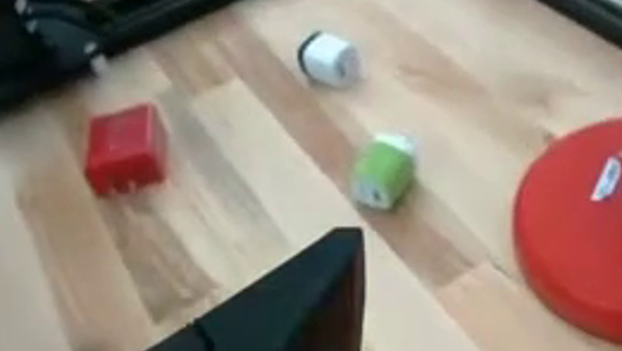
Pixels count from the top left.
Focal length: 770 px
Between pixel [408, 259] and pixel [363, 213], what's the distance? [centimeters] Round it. approximately 5 centimeters
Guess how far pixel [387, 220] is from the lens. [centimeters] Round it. approximately 47 centimeters
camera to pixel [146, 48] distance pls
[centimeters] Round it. approximately 68 centimeters
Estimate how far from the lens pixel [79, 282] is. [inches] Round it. approximately 20 inches
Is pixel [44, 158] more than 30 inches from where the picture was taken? no
